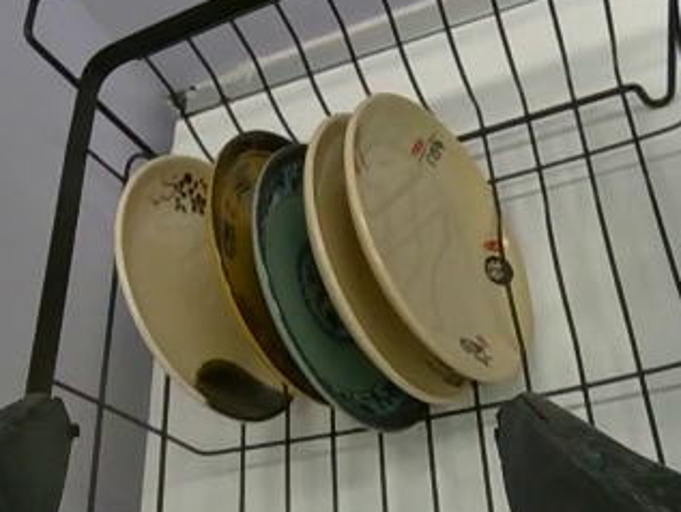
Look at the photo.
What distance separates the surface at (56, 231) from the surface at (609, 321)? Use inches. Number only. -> 11.0
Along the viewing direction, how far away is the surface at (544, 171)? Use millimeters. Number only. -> 496
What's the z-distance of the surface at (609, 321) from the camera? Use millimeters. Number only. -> 433
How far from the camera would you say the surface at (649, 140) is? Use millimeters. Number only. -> 479
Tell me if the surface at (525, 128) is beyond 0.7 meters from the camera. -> nope
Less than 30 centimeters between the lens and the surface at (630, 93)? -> nope
